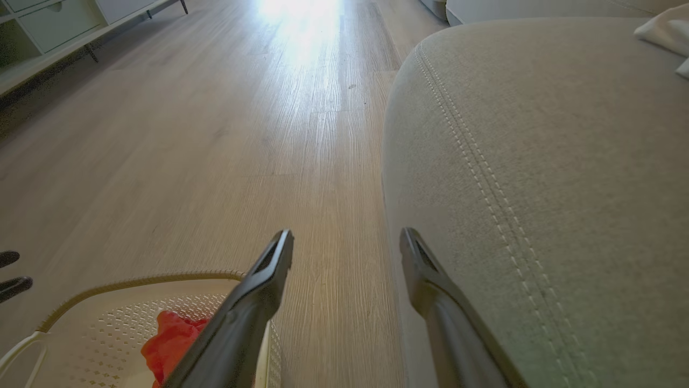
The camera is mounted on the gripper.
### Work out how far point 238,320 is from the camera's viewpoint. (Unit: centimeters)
6.8 cm

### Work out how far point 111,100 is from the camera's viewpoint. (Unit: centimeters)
109.8 cm

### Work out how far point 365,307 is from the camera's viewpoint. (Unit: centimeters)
44.3 cm

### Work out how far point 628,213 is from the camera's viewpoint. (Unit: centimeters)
11.8 cm

